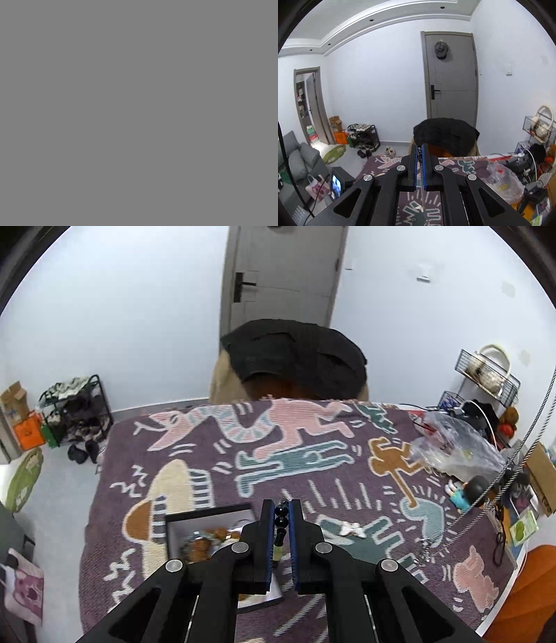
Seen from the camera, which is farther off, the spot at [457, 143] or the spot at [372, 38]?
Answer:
The spot at [372, 38]
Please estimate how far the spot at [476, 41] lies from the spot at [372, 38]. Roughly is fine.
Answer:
1.8 m
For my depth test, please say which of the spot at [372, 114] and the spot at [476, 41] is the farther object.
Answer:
The spot at [372, 114]
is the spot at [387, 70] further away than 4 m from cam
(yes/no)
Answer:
No
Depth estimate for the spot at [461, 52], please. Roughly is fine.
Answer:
1.4 m
